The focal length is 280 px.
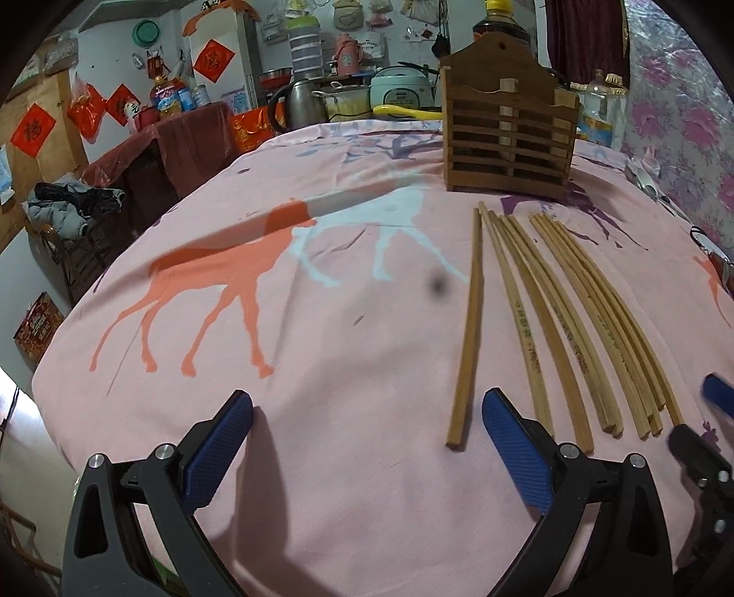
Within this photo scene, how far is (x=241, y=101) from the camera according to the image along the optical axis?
1.65 metres

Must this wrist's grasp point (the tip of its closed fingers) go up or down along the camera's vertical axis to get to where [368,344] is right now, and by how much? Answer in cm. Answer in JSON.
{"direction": "up", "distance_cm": 1.9}

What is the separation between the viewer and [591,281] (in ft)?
0.52

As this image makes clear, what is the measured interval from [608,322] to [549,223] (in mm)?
123

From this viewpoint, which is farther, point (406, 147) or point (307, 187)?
point (406, 147)

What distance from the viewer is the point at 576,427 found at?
95mm

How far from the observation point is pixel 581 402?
10.3 cm

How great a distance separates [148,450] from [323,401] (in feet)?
0.33

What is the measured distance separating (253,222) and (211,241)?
1.67 inches

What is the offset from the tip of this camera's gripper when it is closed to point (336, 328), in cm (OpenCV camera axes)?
(-1.7, -2.6, 2.0)

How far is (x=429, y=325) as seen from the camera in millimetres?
146

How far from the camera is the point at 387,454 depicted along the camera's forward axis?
0.10 meters

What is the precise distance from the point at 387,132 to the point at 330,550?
624 millimetres

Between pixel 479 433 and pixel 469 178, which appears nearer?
pixel 479 433

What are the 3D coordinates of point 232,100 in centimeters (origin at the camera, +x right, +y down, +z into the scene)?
(-112.3, -175.1, 164.1)

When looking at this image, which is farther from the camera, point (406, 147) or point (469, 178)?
point (406, 147)

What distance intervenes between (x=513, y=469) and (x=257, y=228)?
24.9 cm

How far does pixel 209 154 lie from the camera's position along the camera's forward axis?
1.44 meters

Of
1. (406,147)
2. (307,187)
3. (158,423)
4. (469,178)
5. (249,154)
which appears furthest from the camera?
(249,154)

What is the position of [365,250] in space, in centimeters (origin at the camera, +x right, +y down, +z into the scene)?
(-0.2, -4.4, 19.9)

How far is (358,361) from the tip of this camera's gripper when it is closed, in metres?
0.01

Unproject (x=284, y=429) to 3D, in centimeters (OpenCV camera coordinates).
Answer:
(-3.6, 5.0, 11.1)

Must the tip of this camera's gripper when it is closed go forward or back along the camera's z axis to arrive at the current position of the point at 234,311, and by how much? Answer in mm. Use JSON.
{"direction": "forward", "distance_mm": 36}

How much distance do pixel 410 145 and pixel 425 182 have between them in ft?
0.60

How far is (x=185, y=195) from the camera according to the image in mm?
1327

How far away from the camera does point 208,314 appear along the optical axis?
167 mm

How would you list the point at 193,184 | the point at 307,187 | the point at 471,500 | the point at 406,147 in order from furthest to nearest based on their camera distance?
the point at 193,184
the point at 406,147
the point at 307,187
the point at 471,500
